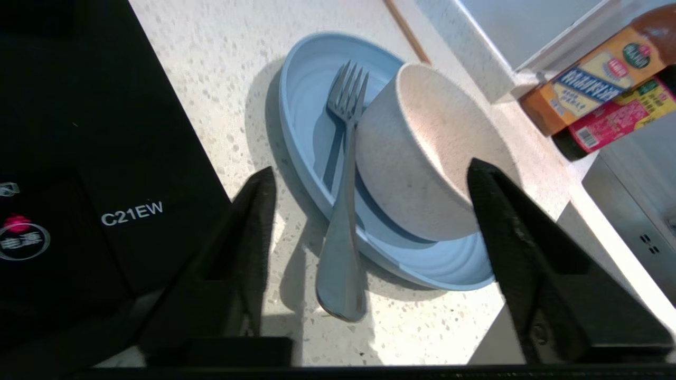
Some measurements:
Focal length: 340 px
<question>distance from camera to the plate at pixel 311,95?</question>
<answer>251 millimeters.</answer>
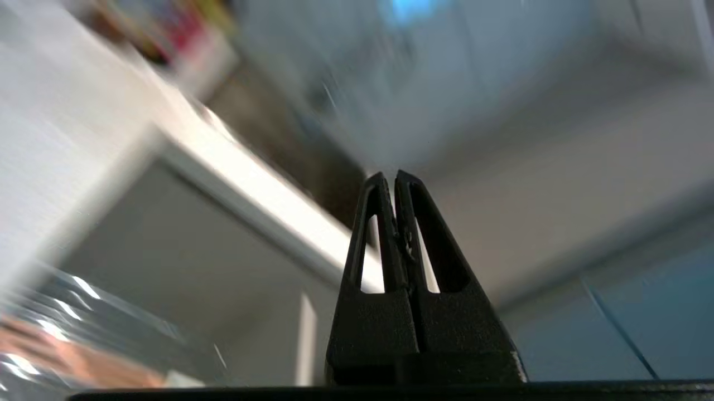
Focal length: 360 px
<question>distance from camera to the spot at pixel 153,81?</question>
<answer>569 millimeters.</answer>
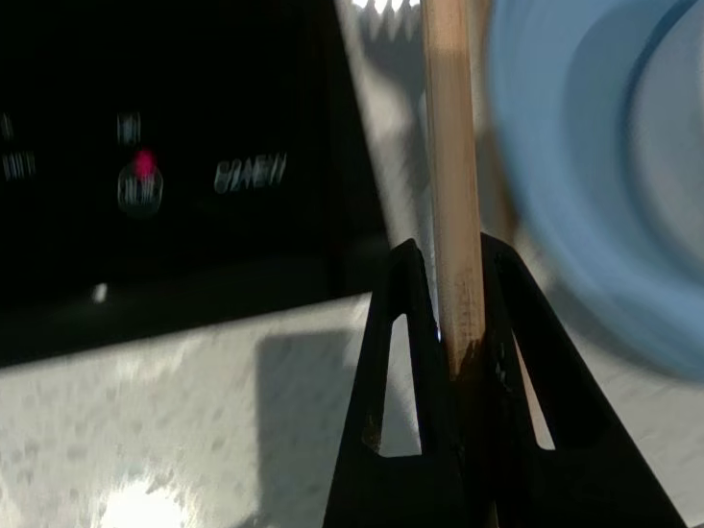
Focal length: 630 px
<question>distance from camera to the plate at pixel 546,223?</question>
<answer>202 millimeters.</answer>
